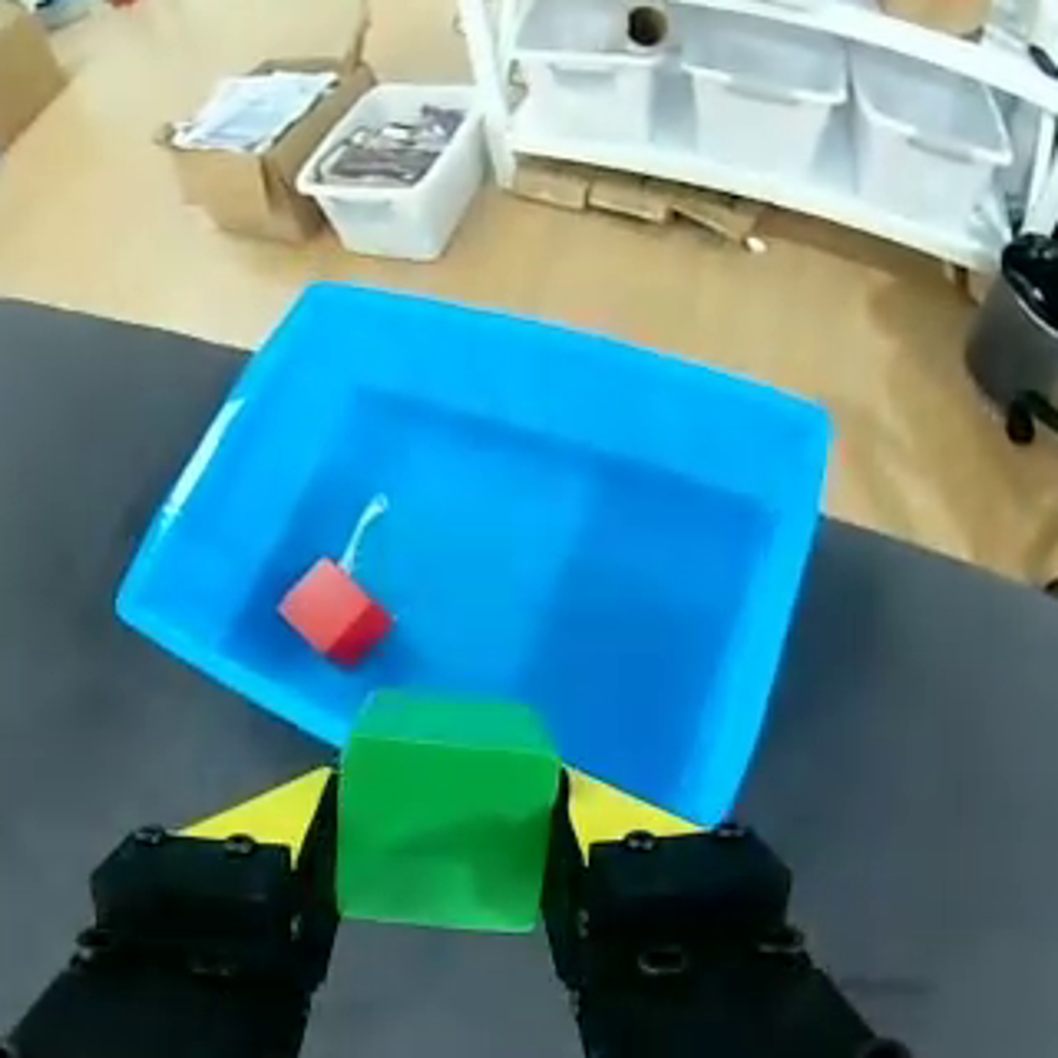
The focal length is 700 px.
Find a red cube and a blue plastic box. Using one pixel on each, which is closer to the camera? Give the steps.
Red cube: at (335, 613), depth ≈ 26.6 cm
Blue plastic box: at (543, 514), depth ≈ 30.0 cm
Compare the depths: 26.6 < 30.0
Closer: red cube
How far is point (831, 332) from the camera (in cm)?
112.8
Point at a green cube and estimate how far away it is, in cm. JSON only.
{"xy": [447, 788], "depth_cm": 10.2}
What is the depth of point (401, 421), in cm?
33.1
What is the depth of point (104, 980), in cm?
6.0
